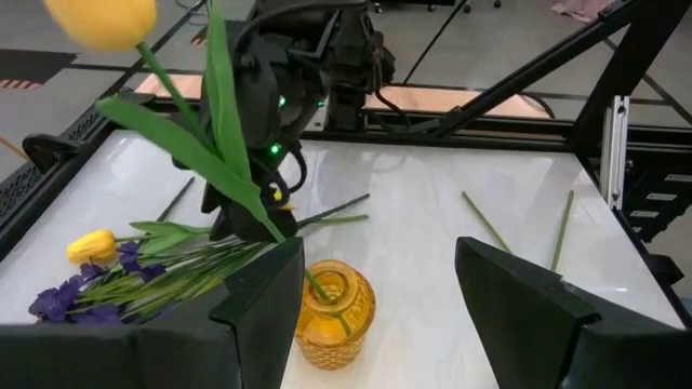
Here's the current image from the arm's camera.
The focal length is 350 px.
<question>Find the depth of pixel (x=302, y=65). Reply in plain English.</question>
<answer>The estimated depth of pixel (x=302, y=65) from the camera is 285 millimetres.</answer>
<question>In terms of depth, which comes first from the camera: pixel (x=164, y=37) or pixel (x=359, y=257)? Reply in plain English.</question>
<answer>In this photo, of pixel (x=164, y=37) and pixel (x=359, y=257), the one closer to the camera is pixel (x=359, y=257).</answer>
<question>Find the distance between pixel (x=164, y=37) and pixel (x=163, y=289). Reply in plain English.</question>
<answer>The distance of pixel (x=164, y=37) from pixel (x=163, y=289) is about 3183 millimetres.</answer>
